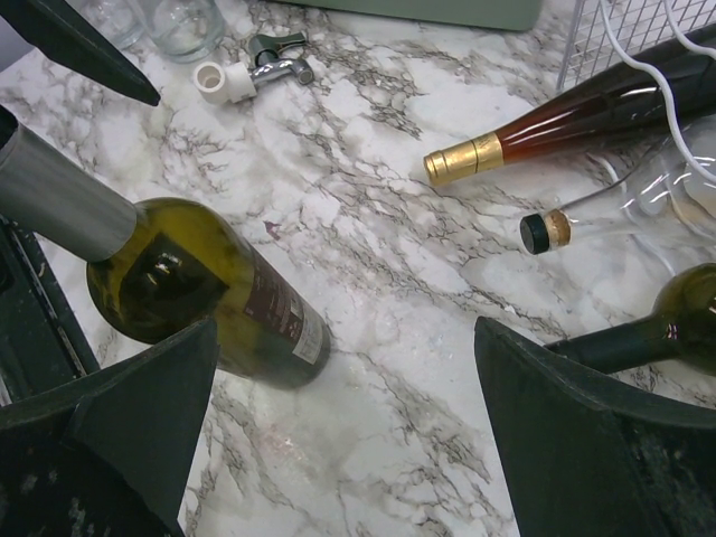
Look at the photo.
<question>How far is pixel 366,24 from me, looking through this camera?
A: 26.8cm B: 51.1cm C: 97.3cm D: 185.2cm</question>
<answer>B: 51.1cm</answer>
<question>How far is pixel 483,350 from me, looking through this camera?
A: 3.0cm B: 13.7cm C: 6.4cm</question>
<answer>B: 13.7cm</answer>
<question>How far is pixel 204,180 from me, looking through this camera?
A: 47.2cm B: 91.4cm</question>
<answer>A: 47.2cm</answer>
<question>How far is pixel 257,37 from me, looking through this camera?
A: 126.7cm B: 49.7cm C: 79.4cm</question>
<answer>B: 49.7cm</answer>
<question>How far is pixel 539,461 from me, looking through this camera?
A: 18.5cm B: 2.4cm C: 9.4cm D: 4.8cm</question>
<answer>C: 9.4cm</answer>
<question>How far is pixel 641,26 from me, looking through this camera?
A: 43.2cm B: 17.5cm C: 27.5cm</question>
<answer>A: 43.2cm</answer>
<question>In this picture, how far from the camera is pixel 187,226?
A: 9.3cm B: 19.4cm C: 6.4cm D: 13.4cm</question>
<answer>B: 19.4cm</answer>
